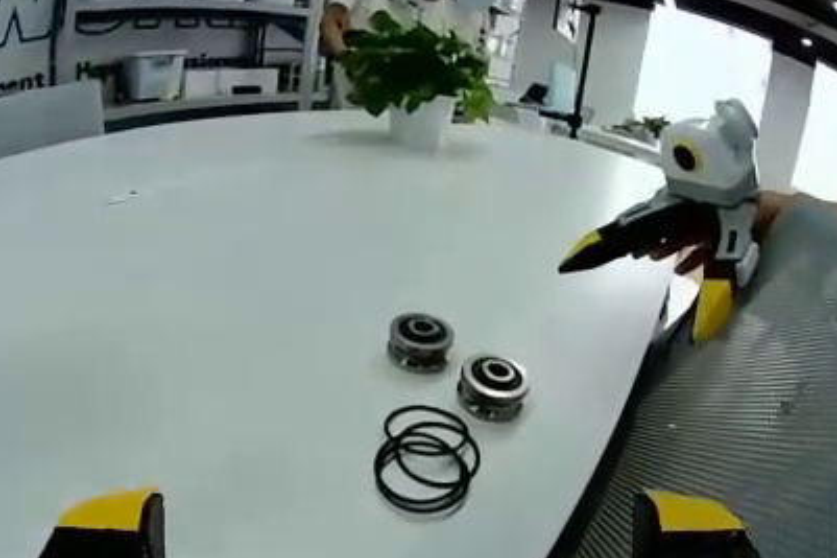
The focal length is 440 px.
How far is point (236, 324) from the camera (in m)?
0.288
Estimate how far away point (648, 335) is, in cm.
35.8
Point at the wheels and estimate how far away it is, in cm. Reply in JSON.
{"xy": [422, 341], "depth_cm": 27.3}
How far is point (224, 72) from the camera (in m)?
2.183
